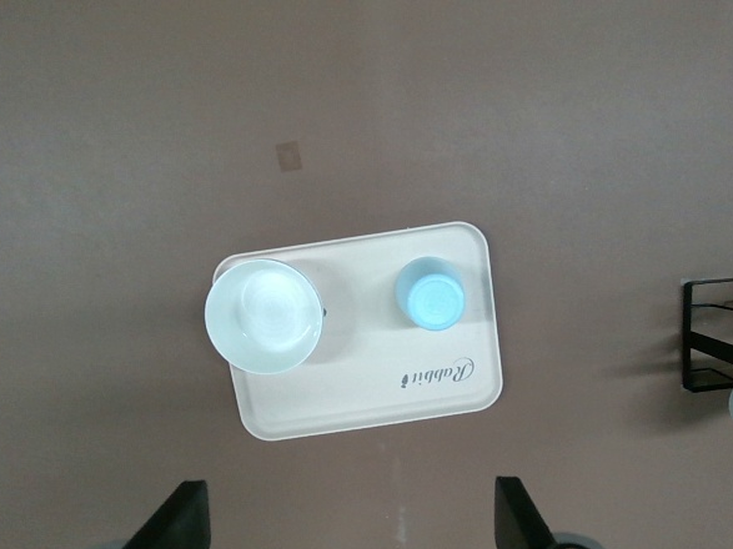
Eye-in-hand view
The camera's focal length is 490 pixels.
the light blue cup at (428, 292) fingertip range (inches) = 12
